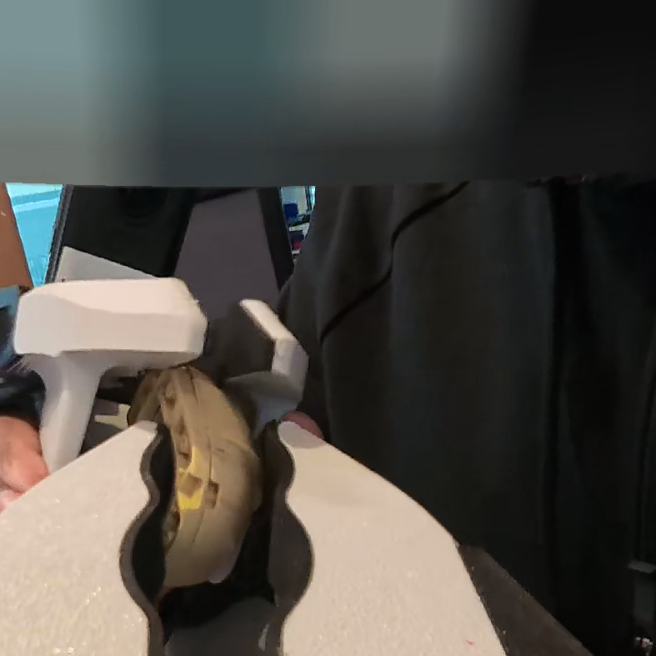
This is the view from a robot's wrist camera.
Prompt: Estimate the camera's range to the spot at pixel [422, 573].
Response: It's 8.7 cm away.

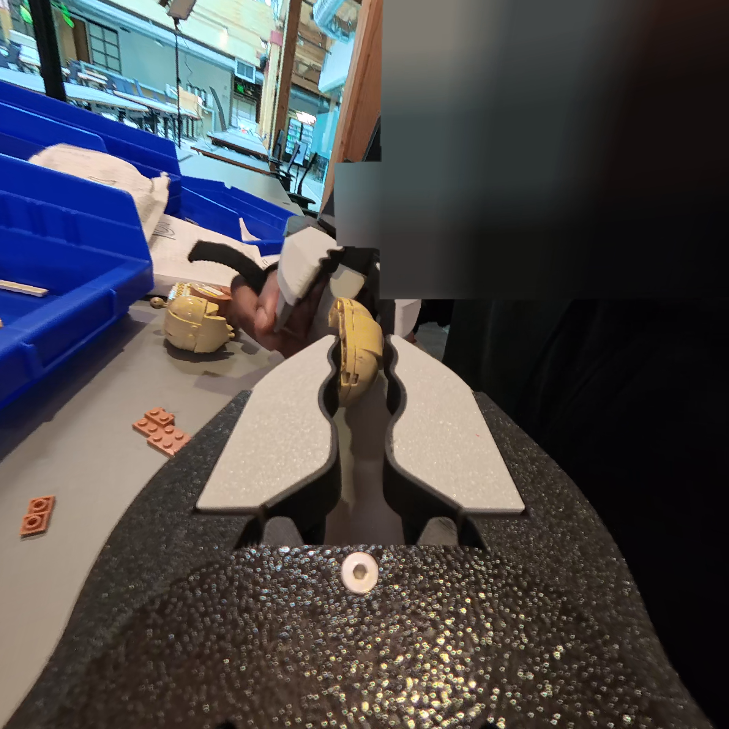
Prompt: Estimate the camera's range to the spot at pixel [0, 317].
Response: It's 22.9 cm away.

